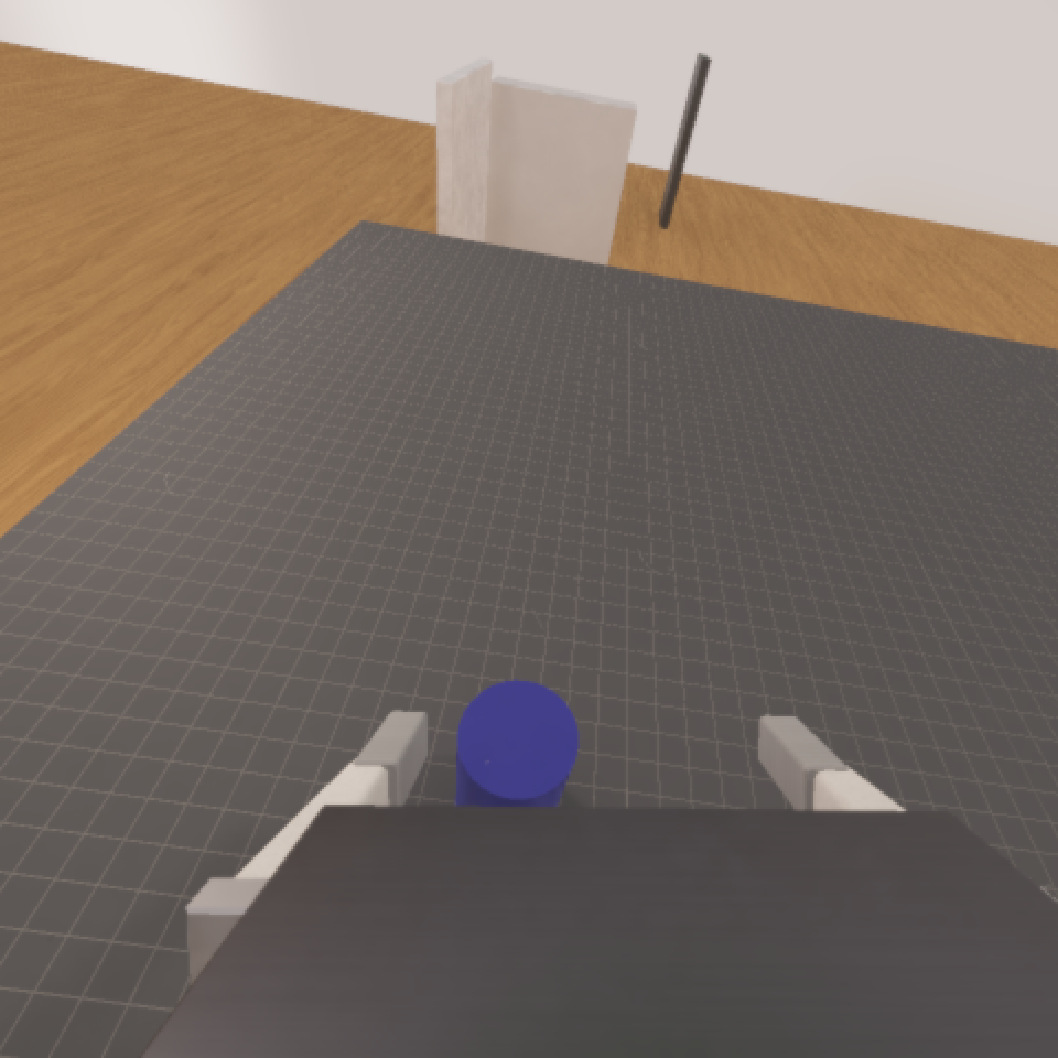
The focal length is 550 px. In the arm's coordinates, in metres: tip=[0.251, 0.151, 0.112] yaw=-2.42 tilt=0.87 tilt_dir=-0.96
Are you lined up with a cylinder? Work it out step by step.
Cylinder: pixel (514, 748)
Spot straight below the gripper: (554, 829)
Offset right in the picture ≈ -0.019 m
Offset up in the picture ≈ 0.005 m
Picture right, in the arm's axes = (cos(yaw), sin(yaw)) = (cos(-2.42), sin(-2.42)) = (-0.751, -0.661)
Picture up, in the arm's axes = (-sin(yaw), cos(yaw)) = (0.661, -0.751)
Move = offset right · picture right + offset up · picture up = -0.019 · (-0.751, -0.661) + 0.005 · (0.661, -0.751) = (0.018, 0.009) m
Goal = tip + move = (0.251, 0.151) + (0.018, 0.009) = (0.269, 0.160) m
Distance to move = √(0.018² + 0.009²) = 0.02012 m
Lined up (within 0.02 m)? 0.02012 ≥ 0.02, so no
